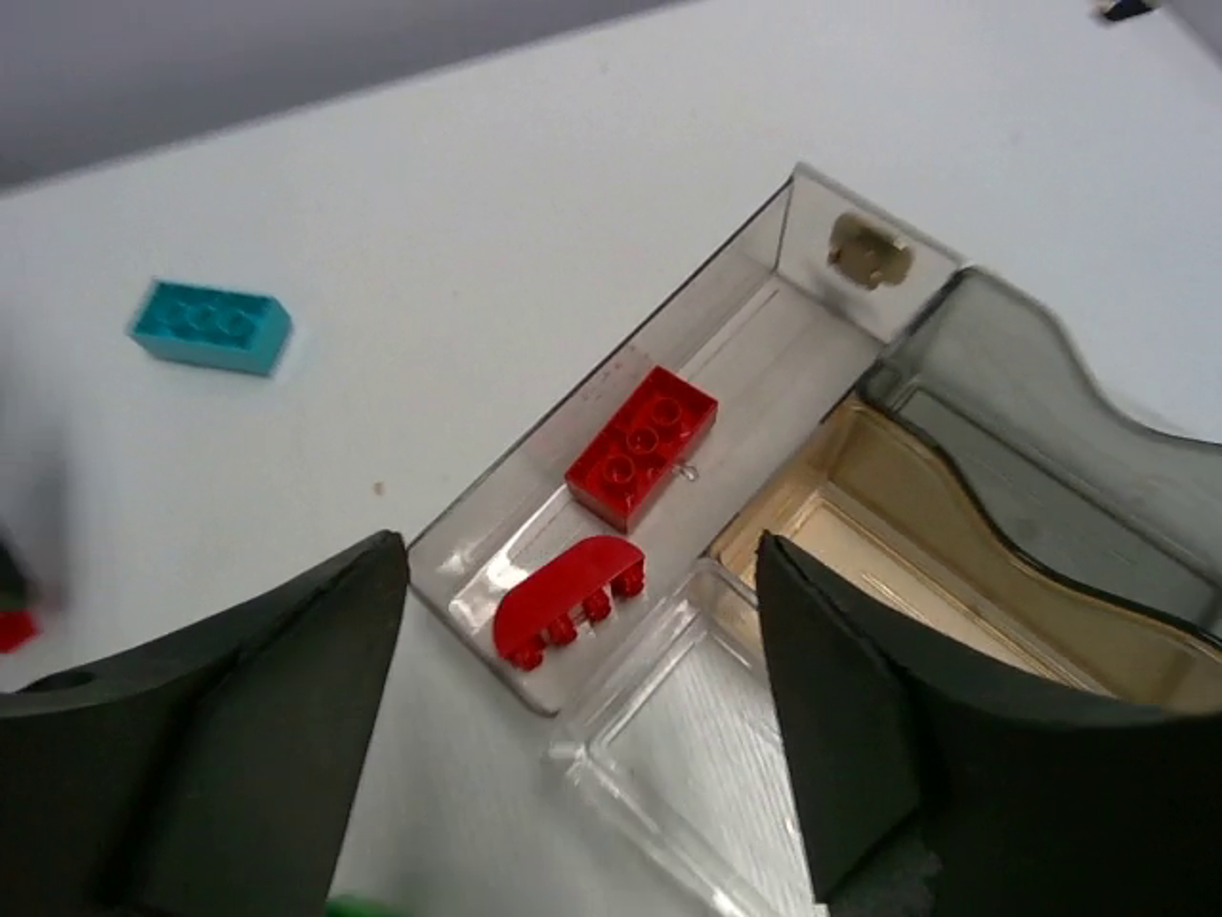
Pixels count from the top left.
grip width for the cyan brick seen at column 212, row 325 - 3.8 cm.
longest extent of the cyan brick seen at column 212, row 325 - 7.1 cm.
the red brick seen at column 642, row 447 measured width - 3.5 cm.
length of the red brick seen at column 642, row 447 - 6.6 cm.
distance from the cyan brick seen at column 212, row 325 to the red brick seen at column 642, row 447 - 21.1 cm.
